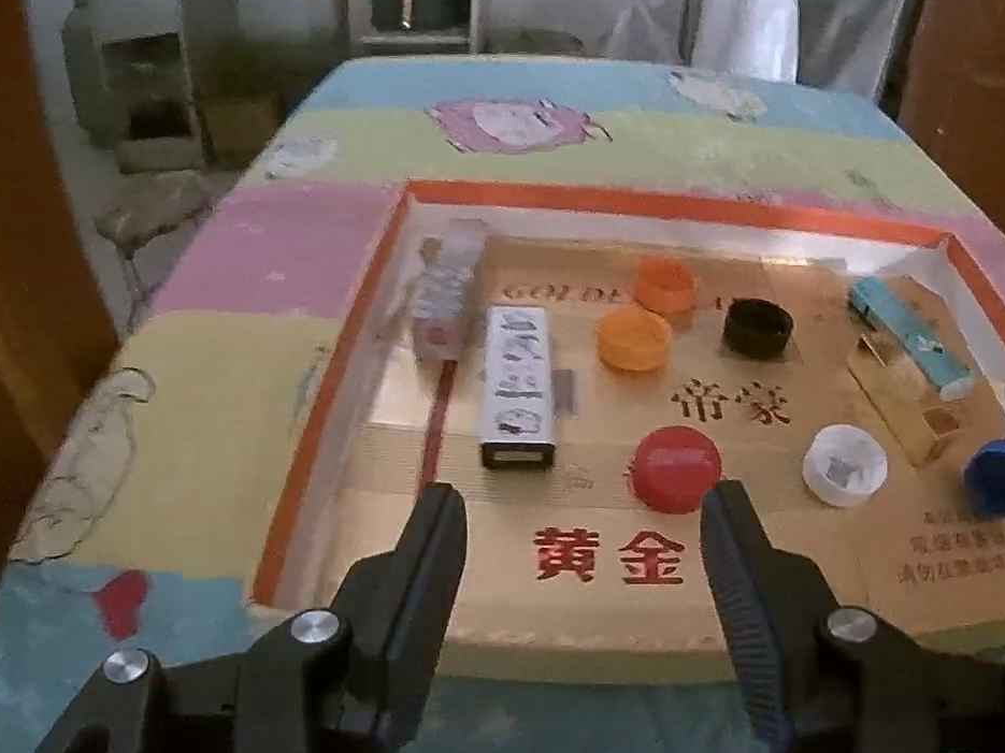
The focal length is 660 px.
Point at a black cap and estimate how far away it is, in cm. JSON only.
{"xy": [758, 328], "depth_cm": 27.5}
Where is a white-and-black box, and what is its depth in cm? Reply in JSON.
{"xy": [521, 401], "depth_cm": 22.7}
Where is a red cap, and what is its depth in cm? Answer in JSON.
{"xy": [677, 465], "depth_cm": 21.5}
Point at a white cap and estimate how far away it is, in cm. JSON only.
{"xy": [846, 462], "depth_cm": 22.5}
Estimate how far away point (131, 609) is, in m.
0.159
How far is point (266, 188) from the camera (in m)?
0.363
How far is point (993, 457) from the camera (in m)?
0.213
